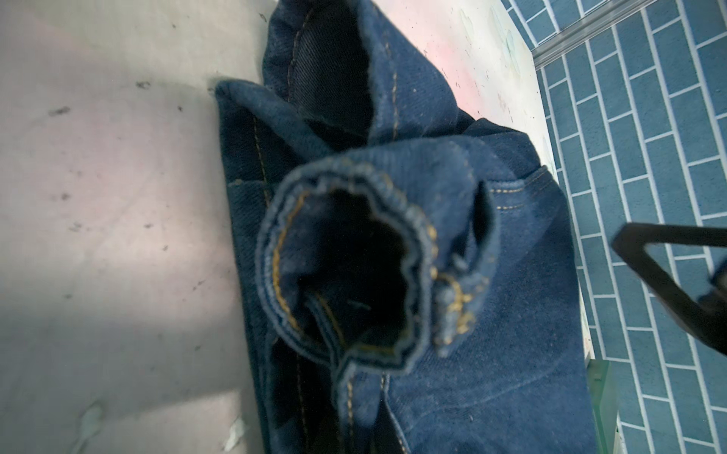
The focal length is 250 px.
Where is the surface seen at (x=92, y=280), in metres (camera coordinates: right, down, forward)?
(-0.068, 0.010, 0.065)

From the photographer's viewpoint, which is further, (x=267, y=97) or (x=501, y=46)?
(x=501, y=46)

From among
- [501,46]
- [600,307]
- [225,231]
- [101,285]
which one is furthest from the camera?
[600,307]

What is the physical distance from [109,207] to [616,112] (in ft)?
2.60

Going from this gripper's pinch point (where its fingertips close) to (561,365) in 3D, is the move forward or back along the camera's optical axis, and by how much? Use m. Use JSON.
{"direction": "forward", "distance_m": 0.058}

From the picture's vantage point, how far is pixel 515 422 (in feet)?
0.44

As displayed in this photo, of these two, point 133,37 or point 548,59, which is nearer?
point 133,37

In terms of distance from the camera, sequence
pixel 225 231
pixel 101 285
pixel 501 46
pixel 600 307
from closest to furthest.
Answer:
pixel 101 285
pixel 225 231
pixel 501 46
pixel 600 307

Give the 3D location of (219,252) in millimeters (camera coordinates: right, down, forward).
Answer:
(-46, 4, 85)

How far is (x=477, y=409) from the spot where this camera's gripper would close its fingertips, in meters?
0.07

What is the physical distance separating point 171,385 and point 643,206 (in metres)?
0.76

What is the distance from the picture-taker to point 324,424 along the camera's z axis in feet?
0.24

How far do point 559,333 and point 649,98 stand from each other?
0.64 metres

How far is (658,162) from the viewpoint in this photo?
487 mm

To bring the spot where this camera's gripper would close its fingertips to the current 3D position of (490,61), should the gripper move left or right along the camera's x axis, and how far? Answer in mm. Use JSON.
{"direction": "right", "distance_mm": 173}

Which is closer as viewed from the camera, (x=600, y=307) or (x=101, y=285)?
(x=101, y=285)

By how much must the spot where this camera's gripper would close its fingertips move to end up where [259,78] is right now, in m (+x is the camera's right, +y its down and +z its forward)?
(-0.039, -0.111, 0.007)

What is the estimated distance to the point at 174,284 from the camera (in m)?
0.08

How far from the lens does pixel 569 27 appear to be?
56.7cm

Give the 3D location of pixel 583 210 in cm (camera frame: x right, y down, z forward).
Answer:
(51.0, -6.0, 57.1)

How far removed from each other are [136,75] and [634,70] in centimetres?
79.5

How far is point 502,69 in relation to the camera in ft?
1.19

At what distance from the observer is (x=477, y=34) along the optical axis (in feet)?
1.02

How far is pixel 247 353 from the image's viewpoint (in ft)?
0.28

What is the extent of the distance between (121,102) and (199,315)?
0.205 ft

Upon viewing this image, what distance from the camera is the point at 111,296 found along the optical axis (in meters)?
0.07

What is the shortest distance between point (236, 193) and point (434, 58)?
216 millimetres
